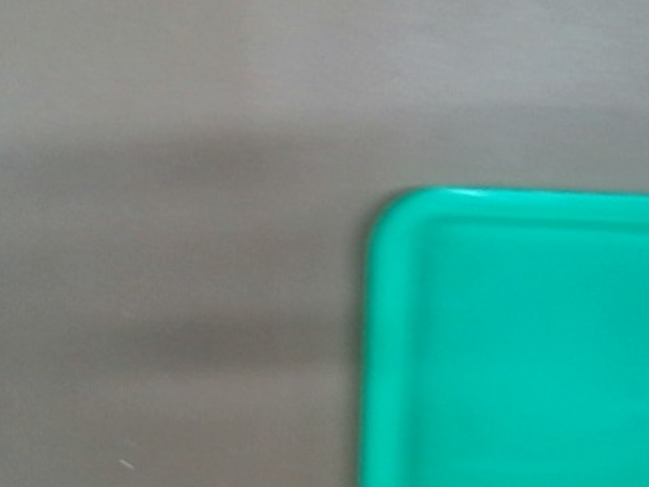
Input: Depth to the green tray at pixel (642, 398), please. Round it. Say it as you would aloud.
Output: sixteen inches
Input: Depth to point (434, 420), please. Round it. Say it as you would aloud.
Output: sixteen inches
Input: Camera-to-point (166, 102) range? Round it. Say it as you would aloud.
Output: fifteen inches
